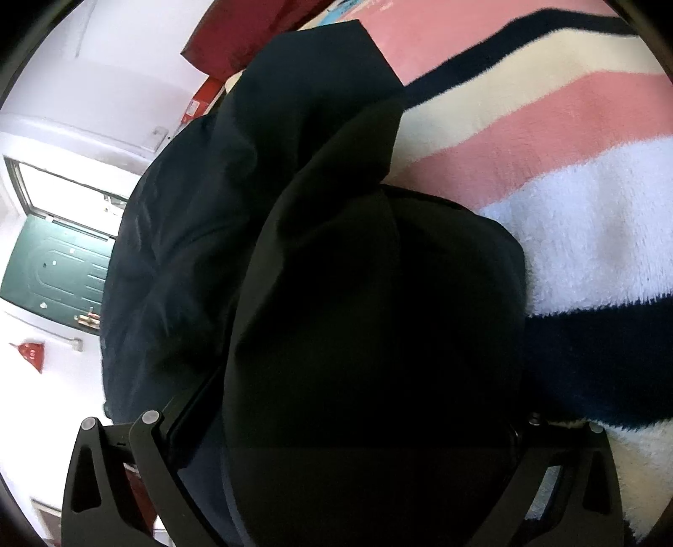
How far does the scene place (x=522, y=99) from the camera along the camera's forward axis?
66 mm

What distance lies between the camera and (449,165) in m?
0.094

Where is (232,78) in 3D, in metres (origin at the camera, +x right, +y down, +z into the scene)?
(-0.560, -1.064, 0.914)

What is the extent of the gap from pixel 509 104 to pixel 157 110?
5.576 ft

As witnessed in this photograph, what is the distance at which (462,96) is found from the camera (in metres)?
0.092

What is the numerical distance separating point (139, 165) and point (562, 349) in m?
1.502

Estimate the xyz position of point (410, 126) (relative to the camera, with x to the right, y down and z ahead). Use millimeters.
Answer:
(37, -87, 117)

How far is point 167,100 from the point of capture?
978 mm

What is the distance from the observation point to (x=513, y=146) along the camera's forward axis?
7.1cm

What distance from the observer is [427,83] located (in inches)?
4.44

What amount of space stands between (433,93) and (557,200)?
9.4 cm

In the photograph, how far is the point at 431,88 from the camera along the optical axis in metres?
0.109

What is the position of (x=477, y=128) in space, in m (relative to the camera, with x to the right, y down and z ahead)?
(0.057, -0.067, 0.084)

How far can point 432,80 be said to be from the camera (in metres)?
0.110

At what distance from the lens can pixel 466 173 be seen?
8.7cm

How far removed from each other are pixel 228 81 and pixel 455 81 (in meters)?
1.436
